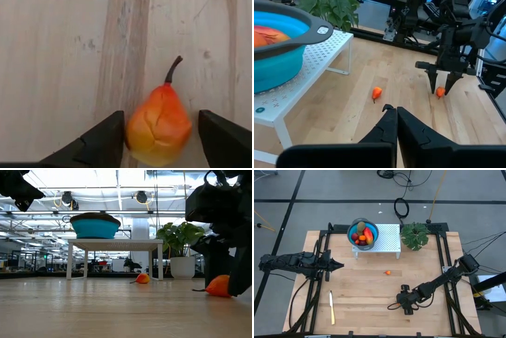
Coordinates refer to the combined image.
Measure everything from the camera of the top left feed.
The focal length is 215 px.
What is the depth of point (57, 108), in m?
0.113
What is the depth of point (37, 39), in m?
0.119
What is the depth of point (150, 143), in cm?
8.5
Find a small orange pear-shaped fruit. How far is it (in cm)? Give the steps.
Location: (158, 127)
Edges: (146, 98), (190, 133)
Size in the image = sqrt((190 - 146)^2 + (133 - 98)^2) = 56 px
True size ≈ 2.3 cm
Distance = focal length * true size / size in the image = 215 * 2.3 / 56 = 8.8 cm
